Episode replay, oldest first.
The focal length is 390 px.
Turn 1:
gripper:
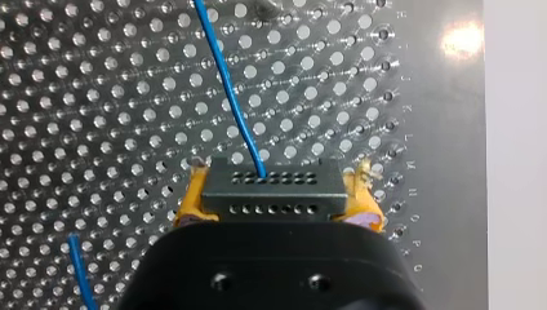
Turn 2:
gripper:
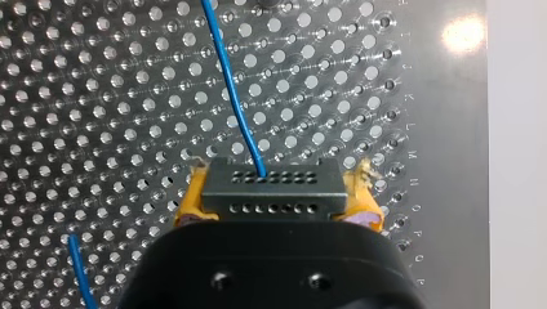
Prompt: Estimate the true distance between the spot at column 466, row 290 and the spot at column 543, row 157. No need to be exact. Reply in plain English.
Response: The spot at column 466, row 290 and the spot at column 543, row 157 are 111 mm apart.

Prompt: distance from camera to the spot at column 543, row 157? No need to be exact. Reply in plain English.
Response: The estimated depth of the spot at column 543, row 157 from the camera is 267 mm.

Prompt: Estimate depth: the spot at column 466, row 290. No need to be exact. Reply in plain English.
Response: The spot at column 466, row 290 lies at roughly 292 mm from the camera.

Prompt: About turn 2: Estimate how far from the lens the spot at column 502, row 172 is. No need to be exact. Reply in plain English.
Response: The image puts the spot at column 502, row 172 at a depth of 273 mm.

